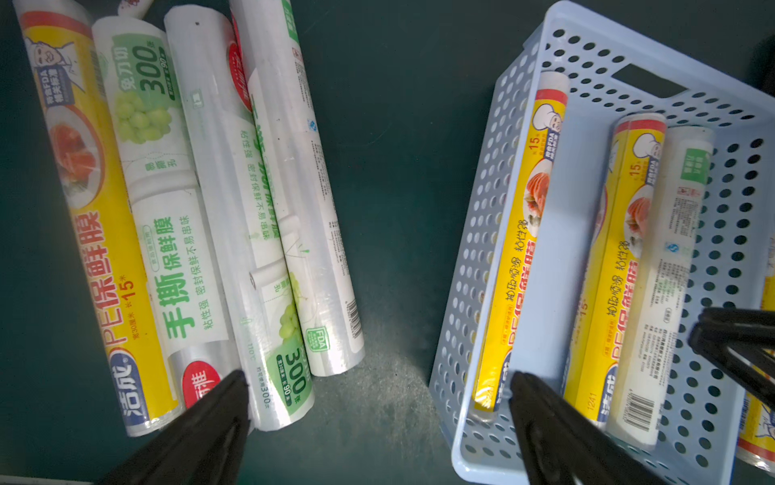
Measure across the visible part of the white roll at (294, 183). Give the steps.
True size ≈ 4.4 cm
Edge pixels: (271, 189), (327, 177)
Size in pixels = √((327 - 271)² + (189 - 177)²) = 57 px
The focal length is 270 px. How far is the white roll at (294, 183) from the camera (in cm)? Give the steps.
Distance = focal length · true size / size in pixels = 270 · 4.4 / 57 = 20.8 cm
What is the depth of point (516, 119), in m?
0.219
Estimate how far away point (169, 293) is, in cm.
18.9
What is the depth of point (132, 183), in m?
0.189
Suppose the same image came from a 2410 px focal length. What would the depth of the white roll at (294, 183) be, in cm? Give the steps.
Distance = focal length · true size / size in pixels = 2410 · 4.4 / 57 = 186.0 cm
